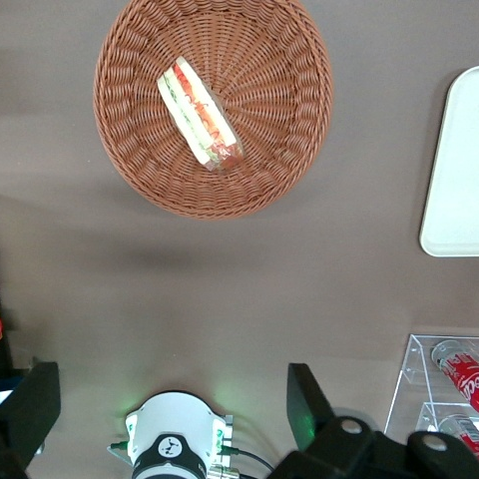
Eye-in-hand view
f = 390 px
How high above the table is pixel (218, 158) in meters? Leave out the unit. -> 0.129
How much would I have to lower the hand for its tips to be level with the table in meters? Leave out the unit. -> 0.426
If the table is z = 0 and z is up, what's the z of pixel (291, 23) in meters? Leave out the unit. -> 0.047
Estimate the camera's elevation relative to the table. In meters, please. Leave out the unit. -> 0.558
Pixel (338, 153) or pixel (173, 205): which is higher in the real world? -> pixel (173, 205)
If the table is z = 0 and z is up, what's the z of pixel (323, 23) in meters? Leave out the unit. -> 0.000
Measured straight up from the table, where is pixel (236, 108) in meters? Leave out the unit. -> 0.015
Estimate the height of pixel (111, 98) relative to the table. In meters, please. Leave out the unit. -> 0.039
